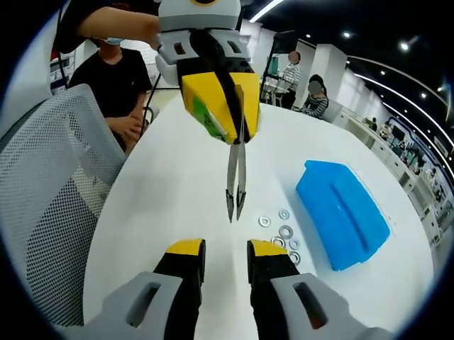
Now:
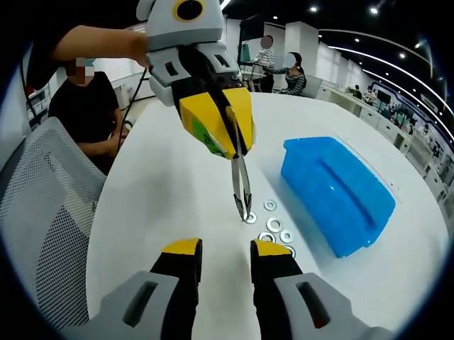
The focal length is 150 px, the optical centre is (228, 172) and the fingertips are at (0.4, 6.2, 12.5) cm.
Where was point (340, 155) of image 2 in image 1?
[349, 182]
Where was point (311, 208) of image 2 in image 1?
[318, 223]
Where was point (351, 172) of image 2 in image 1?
[356, 199]
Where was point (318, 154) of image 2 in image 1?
[330, 178]
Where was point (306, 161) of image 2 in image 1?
[320, 182]
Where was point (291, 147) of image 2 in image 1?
[310, 167]
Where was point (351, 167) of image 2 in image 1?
[356, 194]
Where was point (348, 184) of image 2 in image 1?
[351, 209]
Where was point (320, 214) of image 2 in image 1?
[325, 230]
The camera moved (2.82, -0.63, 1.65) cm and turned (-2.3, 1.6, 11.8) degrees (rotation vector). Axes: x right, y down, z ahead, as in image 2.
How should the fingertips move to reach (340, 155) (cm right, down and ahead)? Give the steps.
In image 1: (349, 182)
Lens distortion: too large to triangulate
Depth ≈ 20.4 cm
Right of the camera ≈ 19.1 cm
Down from the camera ≈ -2.9 cm
Offset = (right, down, depth) - fingertips = (19.1, -2.9, 20.4) - (0.4, 6.2, 12.5) = (18.7, -9.1, 7.9) cm
Between the fingers? no
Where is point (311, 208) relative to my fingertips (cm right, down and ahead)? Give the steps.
In image 1: (318, 223)
Lens distortion: too large to triangulate
Depth ≈ 16.0 cm
Right of the camera ≈ 10.2 cm
Down from the camera ≈ 4.4 cm
Offset = (right, down, depth) - fingertips = (10.2, 4.4, 16.0) - (0.4, 6.2, 12.5) = (9.8, -1.8, 3.5) cm
Between the fingers? no
